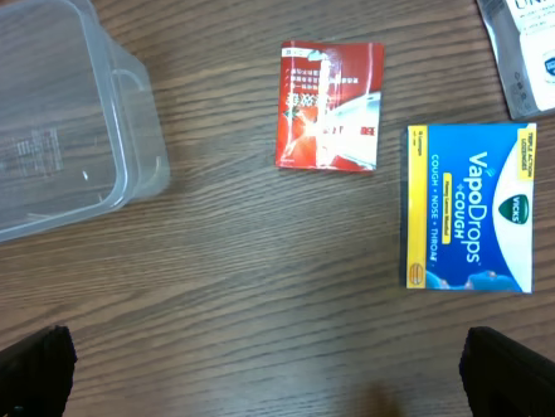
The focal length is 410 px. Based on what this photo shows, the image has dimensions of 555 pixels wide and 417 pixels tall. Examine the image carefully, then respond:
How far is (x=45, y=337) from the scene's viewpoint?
85 millimetres

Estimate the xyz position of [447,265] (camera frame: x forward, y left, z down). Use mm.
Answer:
(282, -115, 38)

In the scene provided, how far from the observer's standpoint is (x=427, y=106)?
30.3 centimetres

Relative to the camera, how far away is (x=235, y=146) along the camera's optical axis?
0.321 metres

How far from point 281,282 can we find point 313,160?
0.102 meters

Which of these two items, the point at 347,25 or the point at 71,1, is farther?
the point at 347,25

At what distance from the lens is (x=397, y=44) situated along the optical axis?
0.303 meters

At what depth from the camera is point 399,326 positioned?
31.5 cm

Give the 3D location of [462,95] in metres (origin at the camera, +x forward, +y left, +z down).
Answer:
(0.300, -0.135, -0.083)

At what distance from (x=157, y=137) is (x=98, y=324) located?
168 millimetres

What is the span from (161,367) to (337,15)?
314 mm

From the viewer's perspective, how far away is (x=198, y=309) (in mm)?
333

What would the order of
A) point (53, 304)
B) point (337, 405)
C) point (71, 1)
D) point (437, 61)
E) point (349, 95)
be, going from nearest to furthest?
point (71, 1)
point (349, 95)
point (437, 61)
point (337, 405)
point (53, 304)

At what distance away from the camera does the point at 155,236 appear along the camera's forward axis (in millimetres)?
333

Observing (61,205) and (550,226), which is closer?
(550,226)

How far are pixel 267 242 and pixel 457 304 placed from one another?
0.490 ft

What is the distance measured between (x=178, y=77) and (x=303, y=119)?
0.115 meters

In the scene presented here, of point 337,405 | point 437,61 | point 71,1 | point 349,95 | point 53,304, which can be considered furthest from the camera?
point 53,304

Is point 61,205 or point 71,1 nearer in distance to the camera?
point 71,1

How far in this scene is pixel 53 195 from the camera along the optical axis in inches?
13.43

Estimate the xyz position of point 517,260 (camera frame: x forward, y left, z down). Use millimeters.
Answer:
(276, -159, 34)

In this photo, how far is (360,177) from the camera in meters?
0.312

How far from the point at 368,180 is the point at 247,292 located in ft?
0.423
